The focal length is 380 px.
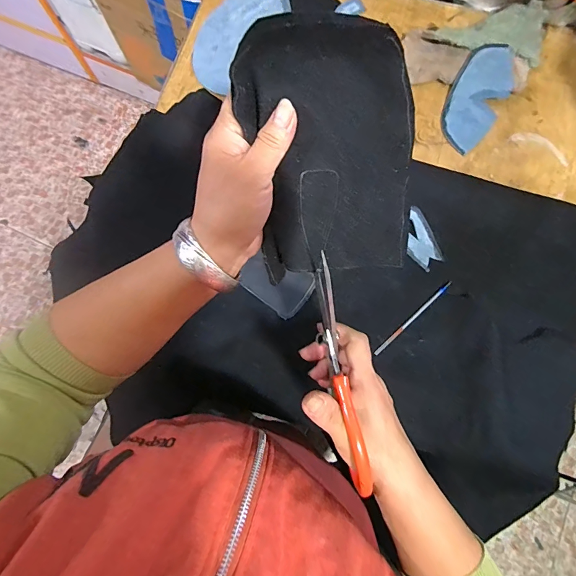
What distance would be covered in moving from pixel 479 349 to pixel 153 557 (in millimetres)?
379

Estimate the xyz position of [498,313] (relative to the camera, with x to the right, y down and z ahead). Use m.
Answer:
(0.249, 0.030, 0.449)

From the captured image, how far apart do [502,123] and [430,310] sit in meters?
0.289

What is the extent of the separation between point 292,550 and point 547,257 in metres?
0.428

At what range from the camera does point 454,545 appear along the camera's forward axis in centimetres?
28.4

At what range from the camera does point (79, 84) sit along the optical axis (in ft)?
4.212

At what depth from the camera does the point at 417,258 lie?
18.61 inches

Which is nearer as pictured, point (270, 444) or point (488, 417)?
point (270, 444)

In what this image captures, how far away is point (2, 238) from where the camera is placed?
1.099m

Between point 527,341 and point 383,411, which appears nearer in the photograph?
point 383,411

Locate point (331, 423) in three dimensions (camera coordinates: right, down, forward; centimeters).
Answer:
(3.0, 9.4, 26.4)

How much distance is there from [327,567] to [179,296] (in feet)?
0.670

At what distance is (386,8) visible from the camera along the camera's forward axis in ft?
1.895

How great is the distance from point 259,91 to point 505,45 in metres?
0.469

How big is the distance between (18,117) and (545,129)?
147.4 centimetres

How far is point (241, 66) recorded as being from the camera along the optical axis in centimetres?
22.8

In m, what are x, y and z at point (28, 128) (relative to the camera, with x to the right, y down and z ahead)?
(-0.835, -0.512, 1.217)

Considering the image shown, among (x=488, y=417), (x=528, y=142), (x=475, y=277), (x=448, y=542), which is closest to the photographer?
(x=448, y=542)

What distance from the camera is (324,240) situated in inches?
10.84

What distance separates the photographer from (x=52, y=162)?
115.7cm

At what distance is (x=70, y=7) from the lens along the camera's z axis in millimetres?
955

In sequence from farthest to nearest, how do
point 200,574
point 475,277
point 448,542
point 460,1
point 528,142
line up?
point 460,1 → point 528,142 → point 475,277 → point 448,542 → point 200,574

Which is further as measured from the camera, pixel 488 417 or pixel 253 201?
pixel 488 417
